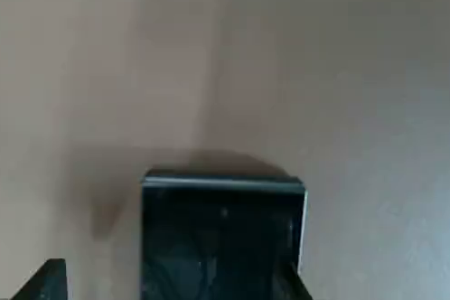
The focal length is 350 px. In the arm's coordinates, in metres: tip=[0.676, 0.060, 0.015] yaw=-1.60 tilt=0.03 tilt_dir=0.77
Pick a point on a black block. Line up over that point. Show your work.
Black block: pixel (210, 245)
Where the gripper would land: (171, 265)
Error right in the picture ≈ 0.017 m
Error up in the picture ≈ 0.010 m
Picture right, in the arm's axes = (cos(yaw), sin(yaw)) = (cos(-1.60), sin(-1.60)) = (-0.029, -1.000)
Picture up, in the arm's axes = (-sin(yaw), cos(yaw)) = (1.000, -0.029)
Move = error right * picture right + error up * picture up = 0.017 * (-0.029, -1.000) + 0.010 * (1.000, -0.029) = (0.010, -0.017) m
Goal = tip + move = (0.676, 0.060) + (0.010, -0.017) = (0.686, 0.043) m
Length of the move = sqrt(0.010^2 + (-0.017)^2) = 0.01972 m
Lined up before moving (within 0.02 m)? 0.01972 < 0.02, so yes
